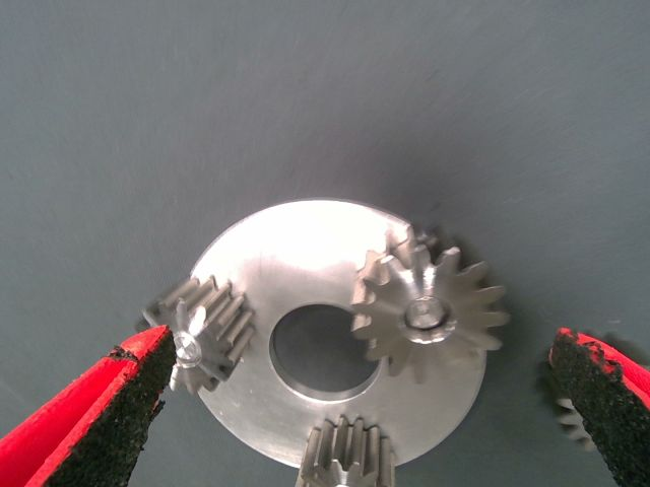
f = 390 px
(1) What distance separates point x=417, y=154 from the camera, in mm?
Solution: 148
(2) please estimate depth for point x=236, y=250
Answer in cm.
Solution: 16.2
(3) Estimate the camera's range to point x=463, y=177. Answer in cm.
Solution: 14.9
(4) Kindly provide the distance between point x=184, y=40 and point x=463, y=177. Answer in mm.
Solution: 117
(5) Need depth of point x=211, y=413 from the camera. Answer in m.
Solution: 0.202
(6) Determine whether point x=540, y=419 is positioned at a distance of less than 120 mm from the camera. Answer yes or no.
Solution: no
